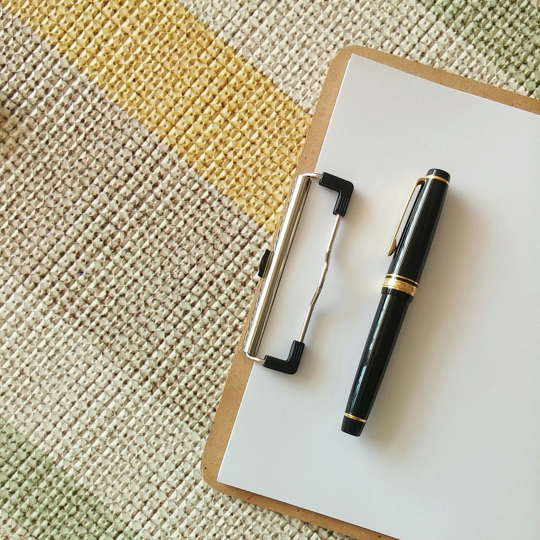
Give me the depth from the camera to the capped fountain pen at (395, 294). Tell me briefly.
I'd estimate 13.1 in.
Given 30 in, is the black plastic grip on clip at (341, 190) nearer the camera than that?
yep
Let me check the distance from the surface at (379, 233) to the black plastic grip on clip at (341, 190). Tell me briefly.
Roughly 1.1 in.
